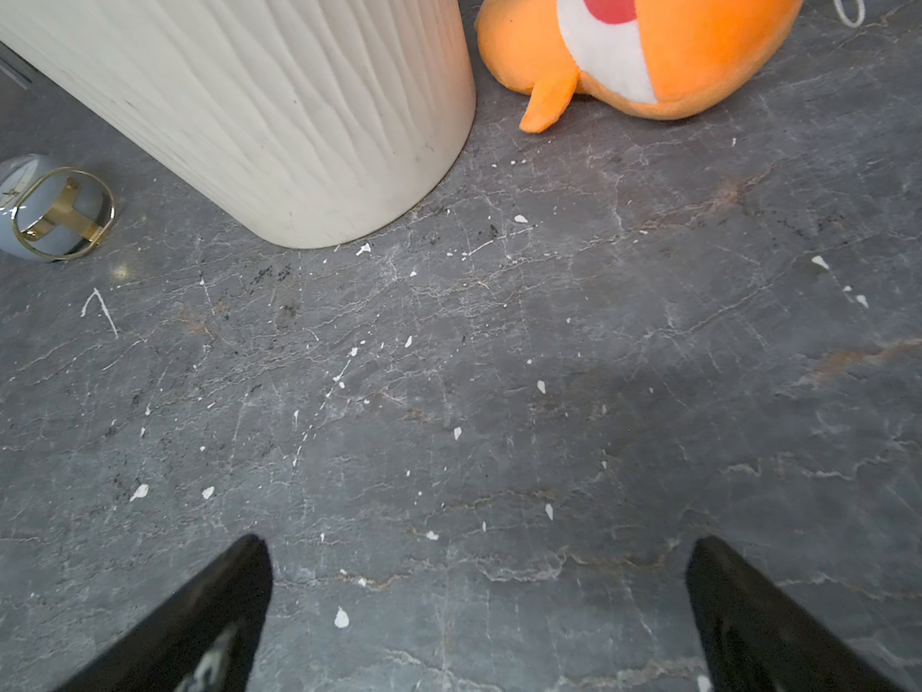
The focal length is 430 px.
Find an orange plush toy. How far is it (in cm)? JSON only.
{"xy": [651, 25], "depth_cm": 21.0}
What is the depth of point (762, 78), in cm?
27.2
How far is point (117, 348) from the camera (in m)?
0.327
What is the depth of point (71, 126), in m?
0.512
